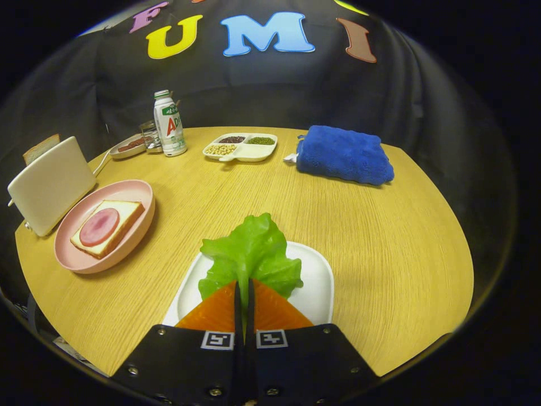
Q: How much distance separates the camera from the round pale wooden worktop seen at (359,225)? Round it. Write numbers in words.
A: twenty-three centimetres
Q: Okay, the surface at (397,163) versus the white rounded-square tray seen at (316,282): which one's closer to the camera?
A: the white rounded-square tray seen at (316,282)
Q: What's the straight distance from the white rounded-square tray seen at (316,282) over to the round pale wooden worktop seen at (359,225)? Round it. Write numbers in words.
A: twelve centimetres
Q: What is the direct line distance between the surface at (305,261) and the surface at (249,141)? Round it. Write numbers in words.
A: thirty-eight centimetres
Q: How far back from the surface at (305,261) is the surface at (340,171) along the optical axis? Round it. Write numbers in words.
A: fourteen centimetres
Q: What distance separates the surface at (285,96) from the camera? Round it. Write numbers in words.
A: sixty centimetres
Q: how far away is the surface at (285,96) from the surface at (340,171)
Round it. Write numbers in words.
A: fifty centimetres
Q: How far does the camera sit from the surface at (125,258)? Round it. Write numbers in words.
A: seventeen centimetres
